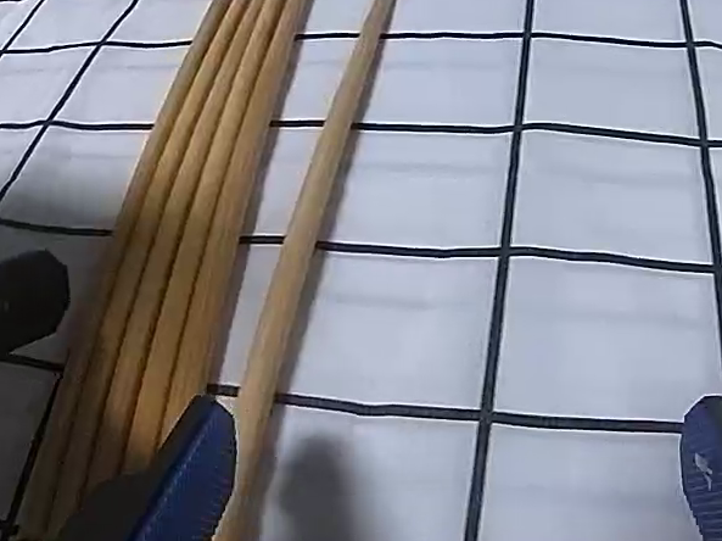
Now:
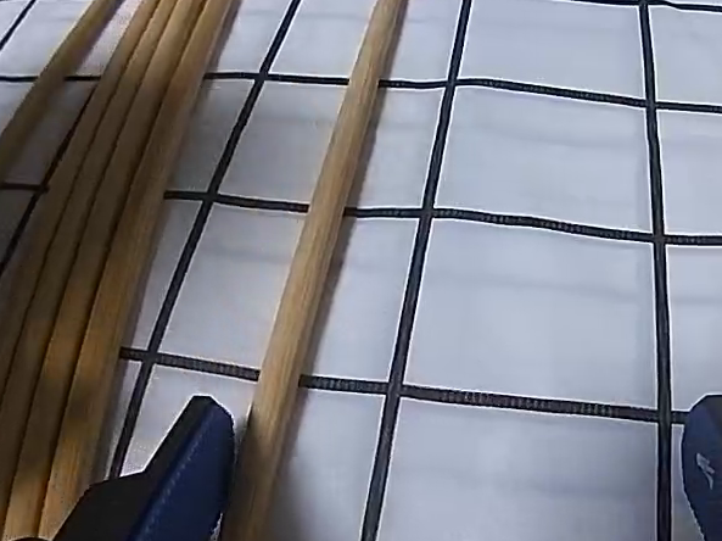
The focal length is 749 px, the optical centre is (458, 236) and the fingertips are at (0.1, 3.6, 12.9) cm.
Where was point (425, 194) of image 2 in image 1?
[502, 234]
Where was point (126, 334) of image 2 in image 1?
[207, 373]
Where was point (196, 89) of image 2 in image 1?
[264, 137]
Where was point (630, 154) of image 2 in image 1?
[686, 190]
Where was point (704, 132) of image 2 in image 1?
out of view
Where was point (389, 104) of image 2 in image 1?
[457, 149]
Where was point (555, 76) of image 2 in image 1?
[613, 118]
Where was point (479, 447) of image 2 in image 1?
[561, 466]
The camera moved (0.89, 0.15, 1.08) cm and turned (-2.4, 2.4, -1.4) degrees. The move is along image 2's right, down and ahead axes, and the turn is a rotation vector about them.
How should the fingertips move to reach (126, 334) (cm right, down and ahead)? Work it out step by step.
Same point in image 1: (207, 373)
Lens distortion: too large to triangulate
Estimated depth ≈ 13.4 cm
Right of the camera ≈ -6.4 cm
Down from the camera ≈ 1.9 cm
From the fingertips = (right, down, depth) − fingertips = (-6.4, 1.9, 13.4) − (0.1, 3.6, 12.9) = (-6.5, -1.7, 0.5) cm
Between the fingers? no
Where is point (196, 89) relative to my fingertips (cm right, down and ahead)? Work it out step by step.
Same point in image 1: (264, 137)
Lens distortion: too large to triangulate
Estimated depth ≈ 17.4 cm
Right of the camera ≈ -6.4 cm
Down from the camera ≈ -3.6 cm
From the fingertips = (right, down, depth) − fingertips = (-6.4, -3.6, 17.4) − (0.1, 3.6, 12.9) = (-6.5, -7.2, 4.5) cm
Between the fingers? no
